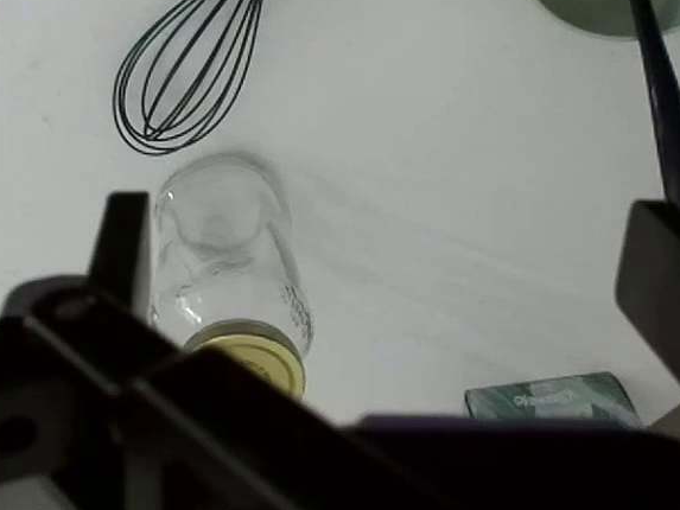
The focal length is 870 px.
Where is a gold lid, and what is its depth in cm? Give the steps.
Pixel: (265, 342)
Opposite edges: (205, 327), (304, 371)
Apparent span = √((304 − 205)² + (371 − 327)²) = 108 px
Actual span ≈ 5.3 cm
Depth = focal length × actual span / apparent span = 870 × 5.3 / 108 = 42.7 cm
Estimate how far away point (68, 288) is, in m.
0.117
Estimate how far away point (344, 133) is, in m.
0.574
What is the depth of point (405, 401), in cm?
68.2
